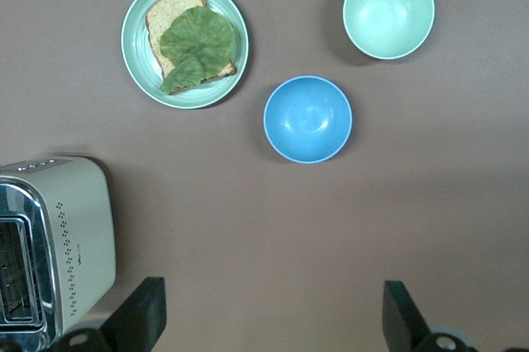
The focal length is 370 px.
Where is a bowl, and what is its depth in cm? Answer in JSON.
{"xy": [389, 4], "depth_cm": 57.9}
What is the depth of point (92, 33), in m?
0.596
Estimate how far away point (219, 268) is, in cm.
66.8
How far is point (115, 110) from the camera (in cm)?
61.8
